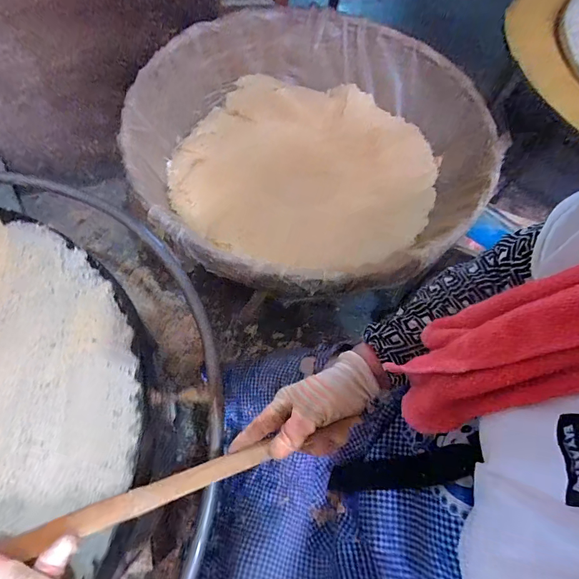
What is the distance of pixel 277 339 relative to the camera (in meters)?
1.013

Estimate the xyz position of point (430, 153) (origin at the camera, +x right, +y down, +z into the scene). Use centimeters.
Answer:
(32.9, -32.3, 92.9)

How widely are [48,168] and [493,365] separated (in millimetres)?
1295

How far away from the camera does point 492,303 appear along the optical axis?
0.297 m

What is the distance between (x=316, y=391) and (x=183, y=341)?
684 mm

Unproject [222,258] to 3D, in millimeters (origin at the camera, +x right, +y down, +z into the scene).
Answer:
(-117, -51, 613)

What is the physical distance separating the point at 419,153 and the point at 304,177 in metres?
0.283

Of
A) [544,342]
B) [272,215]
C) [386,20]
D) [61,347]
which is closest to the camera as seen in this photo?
[544,342]

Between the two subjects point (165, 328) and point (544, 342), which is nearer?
point (544, 342)

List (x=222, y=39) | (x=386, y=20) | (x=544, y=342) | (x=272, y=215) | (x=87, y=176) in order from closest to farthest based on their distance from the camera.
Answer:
(x=544, y=342), (x=272, y=215), (x=222, y=39), (x=87, y=176), (x=386, y=20)

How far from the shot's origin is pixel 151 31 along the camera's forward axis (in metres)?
0.896

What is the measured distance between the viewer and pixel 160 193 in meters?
0.817

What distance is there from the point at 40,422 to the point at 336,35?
1087mm

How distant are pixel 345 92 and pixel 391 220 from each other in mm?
422

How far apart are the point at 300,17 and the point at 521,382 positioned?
1061 mm

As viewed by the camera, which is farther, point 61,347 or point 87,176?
point 87,176

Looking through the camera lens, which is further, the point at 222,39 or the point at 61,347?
the point at 222,39

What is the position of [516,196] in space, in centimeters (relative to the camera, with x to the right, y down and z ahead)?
(79.5, -32.8, 140.7)

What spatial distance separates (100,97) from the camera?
965mm

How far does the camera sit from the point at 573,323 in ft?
0.703

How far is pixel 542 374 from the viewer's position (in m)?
0.234

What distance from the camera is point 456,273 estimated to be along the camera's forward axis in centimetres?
42.5

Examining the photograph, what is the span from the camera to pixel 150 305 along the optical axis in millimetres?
1030
